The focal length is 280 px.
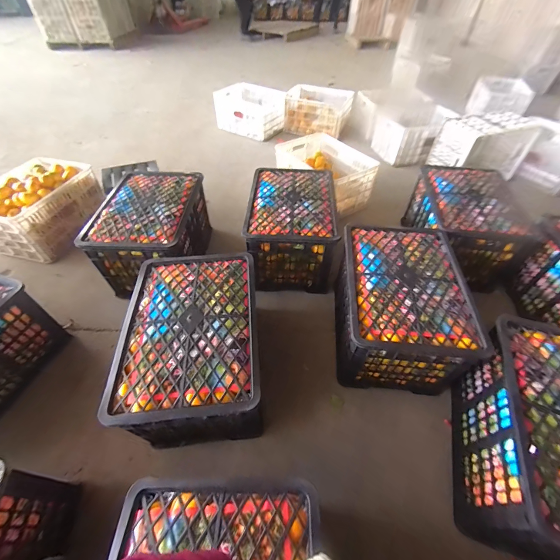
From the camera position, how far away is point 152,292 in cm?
84.0

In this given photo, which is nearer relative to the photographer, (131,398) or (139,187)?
(131,398)

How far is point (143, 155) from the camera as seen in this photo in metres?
1.96

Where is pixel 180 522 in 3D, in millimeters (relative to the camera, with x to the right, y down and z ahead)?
(-176, 429, 499)

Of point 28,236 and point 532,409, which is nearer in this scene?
point 532,409

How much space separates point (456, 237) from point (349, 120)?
1688 mm

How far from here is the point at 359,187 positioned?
150.0 centimetres

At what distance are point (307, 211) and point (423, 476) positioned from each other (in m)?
0.93

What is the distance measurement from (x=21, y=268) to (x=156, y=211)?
2.872ft

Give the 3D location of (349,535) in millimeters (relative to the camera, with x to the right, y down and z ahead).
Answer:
(201, 741, 819)

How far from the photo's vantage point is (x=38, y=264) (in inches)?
53.91

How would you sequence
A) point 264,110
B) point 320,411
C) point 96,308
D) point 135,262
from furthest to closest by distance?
point 264,110 > point 96,308 > point 135,262 > point 320,411

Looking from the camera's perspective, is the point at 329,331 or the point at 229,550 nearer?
the point at 229,550

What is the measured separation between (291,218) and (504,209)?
0.84 meters

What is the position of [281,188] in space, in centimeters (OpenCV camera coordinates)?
(0.6, -38.5, 118.8)

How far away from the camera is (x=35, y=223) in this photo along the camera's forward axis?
1.25 meters

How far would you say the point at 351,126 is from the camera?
2306 millimetres

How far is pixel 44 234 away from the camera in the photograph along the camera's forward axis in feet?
4.26

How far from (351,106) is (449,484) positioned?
98.52 inches

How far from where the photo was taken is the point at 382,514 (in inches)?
32.22

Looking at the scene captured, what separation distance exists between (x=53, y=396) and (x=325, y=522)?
995 mm

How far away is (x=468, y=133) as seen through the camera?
61.69 inches

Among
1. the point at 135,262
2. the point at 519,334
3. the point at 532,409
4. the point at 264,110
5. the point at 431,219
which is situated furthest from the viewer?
the point at 264,110
